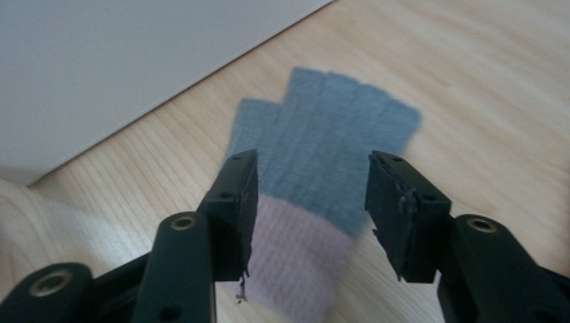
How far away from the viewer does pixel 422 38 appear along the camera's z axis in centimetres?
23.6

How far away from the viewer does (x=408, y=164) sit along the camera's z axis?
0.09m

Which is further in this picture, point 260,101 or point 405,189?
point 260,101

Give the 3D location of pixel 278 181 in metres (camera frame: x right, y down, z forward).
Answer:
(-0.003, 0.012, 0.173)

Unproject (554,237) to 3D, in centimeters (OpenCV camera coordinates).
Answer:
(15.2, 4.3, 16.3)

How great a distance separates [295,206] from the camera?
166 mm

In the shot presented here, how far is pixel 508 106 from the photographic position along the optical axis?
205mm

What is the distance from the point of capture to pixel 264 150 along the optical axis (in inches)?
7.16

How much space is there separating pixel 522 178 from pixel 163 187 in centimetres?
22.3

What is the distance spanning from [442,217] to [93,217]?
0.18 metres

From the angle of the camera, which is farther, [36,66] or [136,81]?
[136,81]

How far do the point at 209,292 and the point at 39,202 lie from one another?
185mm

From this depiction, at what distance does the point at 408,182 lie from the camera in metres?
0.08

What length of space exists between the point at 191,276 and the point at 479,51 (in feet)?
0.88

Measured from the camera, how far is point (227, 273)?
0.258ft

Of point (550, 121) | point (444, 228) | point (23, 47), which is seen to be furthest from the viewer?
point (550, 121)

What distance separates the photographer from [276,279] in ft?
0.50

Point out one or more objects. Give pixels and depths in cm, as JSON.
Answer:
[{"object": "glove", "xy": [330, 135], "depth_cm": 18.6}]
